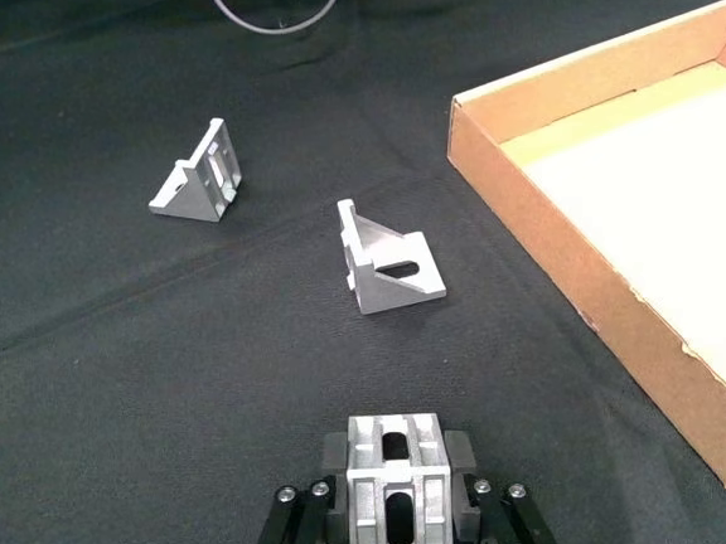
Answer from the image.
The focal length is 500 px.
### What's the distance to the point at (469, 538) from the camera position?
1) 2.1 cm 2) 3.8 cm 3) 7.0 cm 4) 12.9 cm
4

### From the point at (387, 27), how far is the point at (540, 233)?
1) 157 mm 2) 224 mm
2

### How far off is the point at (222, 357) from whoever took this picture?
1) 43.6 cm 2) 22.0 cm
2

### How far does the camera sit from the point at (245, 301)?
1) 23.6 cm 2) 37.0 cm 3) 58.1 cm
1

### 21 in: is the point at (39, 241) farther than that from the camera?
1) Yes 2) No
2

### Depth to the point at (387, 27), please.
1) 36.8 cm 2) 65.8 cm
1

